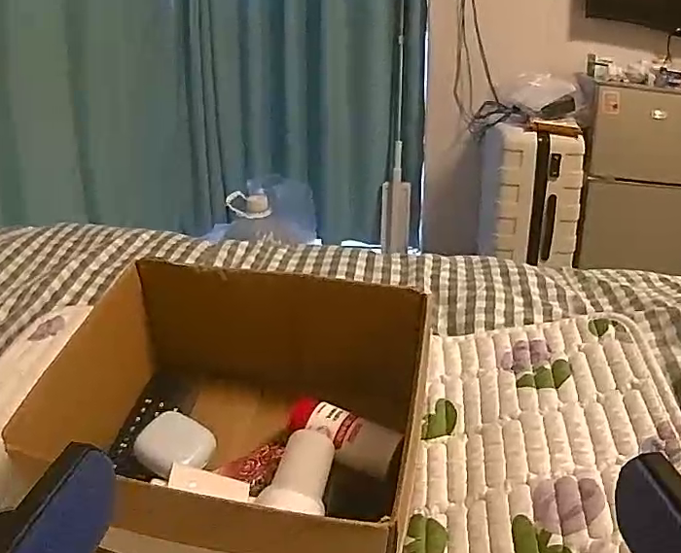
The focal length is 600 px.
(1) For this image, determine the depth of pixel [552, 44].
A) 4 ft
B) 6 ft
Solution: B) 6 ft
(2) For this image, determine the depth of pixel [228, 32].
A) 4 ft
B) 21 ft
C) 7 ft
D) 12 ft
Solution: C) 7 ft
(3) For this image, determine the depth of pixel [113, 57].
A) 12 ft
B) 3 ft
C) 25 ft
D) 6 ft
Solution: D) 6 ft
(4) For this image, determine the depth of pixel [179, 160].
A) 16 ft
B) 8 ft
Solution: B) 8 ft
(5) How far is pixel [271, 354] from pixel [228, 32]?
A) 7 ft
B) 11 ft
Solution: A) 7 ft
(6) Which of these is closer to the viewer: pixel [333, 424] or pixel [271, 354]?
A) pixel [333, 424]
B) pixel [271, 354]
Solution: A) pixel [333, 424]
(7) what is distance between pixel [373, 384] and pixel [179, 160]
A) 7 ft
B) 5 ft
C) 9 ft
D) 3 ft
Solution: A) 7 ft
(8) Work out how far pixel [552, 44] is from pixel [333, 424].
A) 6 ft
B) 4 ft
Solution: A) 6 ft
